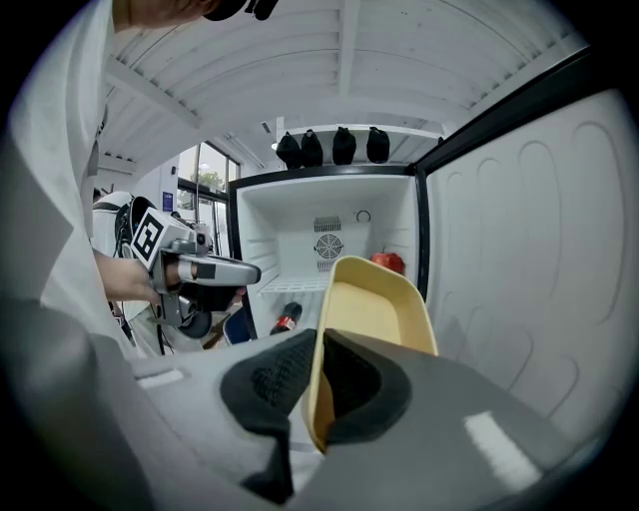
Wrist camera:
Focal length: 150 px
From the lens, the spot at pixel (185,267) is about 15.6 centimetres away.
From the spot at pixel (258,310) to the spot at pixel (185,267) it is 22.2 centimetres.
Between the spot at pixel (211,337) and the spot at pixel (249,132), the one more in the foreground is the spot at pixel (211,337).
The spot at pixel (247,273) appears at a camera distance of 17.7 centimetres.
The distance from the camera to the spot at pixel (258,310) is 34.0 centimetres.
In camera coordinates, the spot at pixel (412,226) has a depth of 28.9 centimetres.
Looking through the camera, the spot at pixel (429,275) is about 24.0 centimetres away.
